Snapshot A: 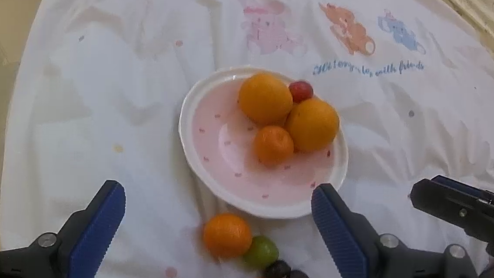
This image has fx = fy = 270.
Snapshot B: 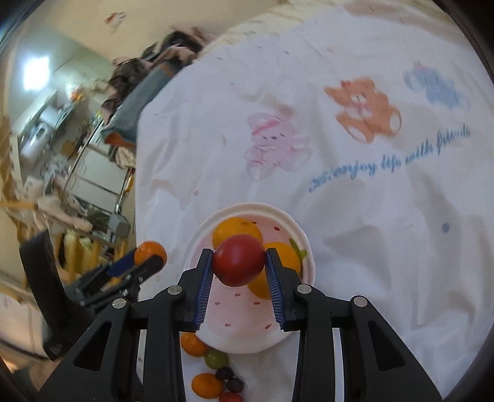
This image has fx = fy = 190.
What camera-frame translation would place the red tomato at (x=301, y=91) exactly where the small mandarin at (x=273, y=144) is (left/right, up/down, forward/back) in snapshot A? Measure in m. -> left 0.042, down 0.058, back 0.040
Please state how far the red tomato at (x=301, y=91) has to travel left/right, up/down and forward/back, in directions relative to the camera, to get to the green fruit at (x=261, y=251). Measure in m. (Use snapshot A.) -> left 0.060, down 0.149, back 0.095
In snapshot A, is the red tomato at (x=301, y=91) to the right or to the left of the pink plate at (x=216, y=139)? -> right
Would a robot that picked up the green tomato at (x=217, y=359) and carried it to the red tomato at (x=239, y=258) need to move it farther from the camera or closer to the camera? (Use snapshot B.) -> closer
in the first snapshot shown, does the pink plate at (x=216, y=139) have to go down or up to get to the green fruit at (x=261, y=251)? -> down
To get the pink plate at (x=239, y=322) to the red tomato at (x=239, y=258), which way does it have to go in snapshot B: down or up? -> up
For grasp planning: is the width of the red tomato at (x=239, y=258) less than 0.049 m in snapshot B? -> Yes
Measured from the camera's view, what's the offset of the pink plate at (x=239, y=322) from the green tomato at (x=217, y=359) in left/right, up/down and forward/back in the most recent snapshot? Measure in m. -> right 0.029, up 0.050, forward 0.023
